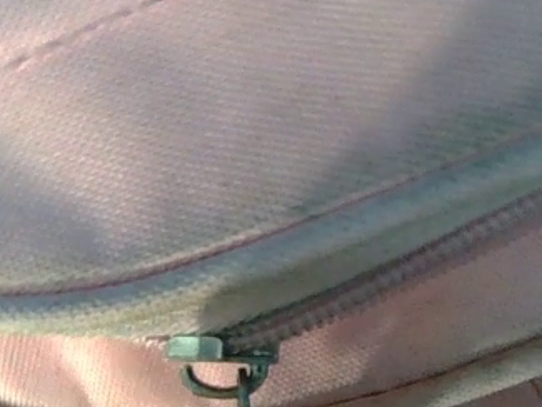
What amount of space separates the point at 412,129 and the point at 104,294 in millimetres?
45

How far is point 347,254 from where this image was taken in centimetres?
8.5

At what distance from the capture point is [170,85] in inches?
3.37

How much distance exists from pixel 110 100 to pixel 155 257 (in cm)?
2.2

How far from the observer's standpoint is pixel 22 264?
87mm

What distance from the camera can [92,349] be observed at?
0.098 m

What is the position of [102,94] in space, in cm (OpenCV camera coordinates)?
(-2.2, -1.5, 8.7)

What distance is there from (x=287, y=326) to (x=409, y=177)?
0.085 ft

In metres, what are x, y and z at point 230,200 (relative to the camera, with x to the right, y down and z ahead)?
(-0.005, 0.000, 0.084)

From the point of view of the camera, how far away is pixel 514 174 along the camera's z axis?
0.269ft

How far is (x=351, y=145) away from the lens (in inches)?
3.28

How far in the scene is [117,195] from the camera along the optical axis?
0.086 m

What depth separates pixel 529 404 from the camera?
10.1 cm

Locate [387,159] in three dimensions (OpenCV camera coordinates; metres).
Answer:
(0.015, -0.005, 0.083)

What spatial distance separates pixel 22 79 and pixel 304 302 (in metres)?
0.049

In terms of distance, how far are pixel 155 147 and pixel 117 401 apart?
4.2 cm

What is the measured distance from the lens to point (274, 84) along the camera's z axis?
3.34 inches
